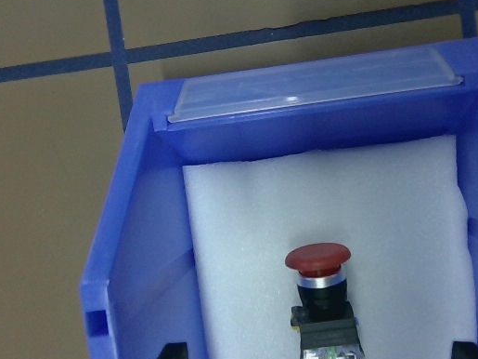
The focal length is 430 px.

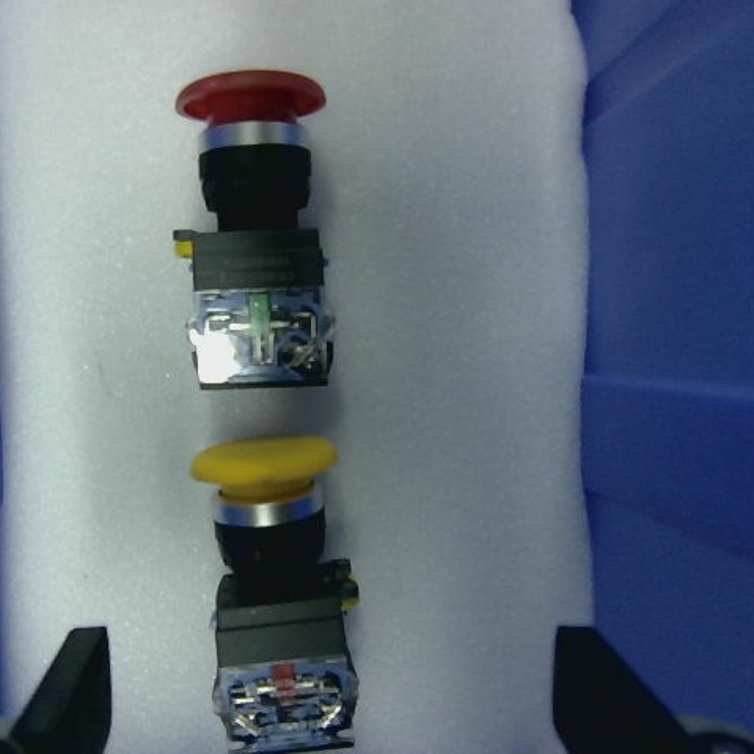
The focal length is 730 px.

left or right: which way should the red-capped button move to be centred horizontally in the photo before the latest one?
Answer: Left
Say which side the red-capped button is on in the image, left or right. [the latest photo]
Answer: Left
